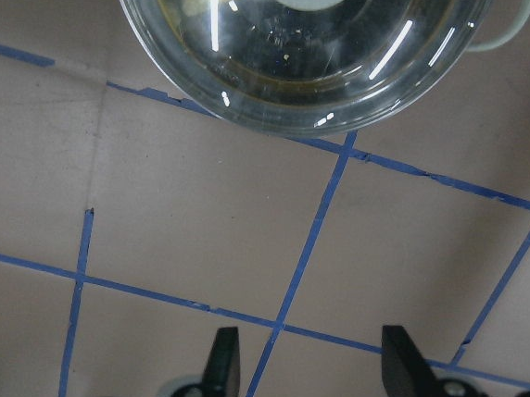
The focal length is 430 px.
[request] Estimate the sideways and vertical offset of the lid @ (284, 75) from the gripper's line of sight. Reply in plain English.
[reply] 0.7 cm to the left and 14.3 cm up in the gripper frame.
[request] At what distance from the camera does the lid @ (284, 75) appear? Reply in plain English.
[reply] Its depth is about 38.0 cm.
